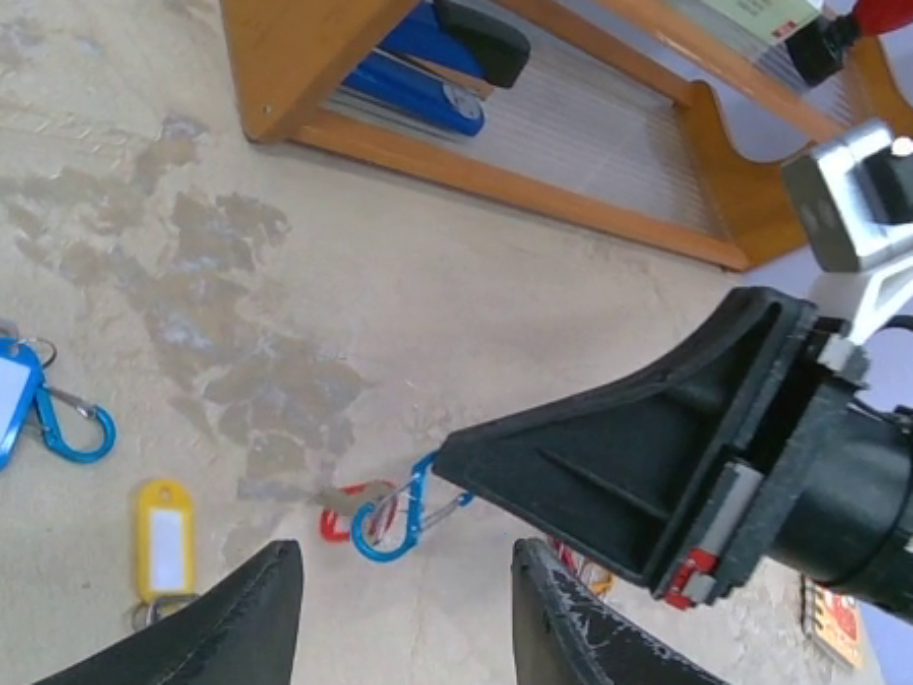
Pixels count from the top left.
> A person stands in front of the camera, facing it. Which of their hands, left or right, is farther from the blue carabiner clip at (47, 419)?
left
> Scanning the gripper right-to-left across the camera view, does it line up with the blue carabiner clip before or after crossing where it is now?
after
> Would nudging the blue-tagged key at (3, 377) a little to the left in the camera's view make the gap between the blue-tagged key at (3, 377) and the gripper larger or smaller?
larger
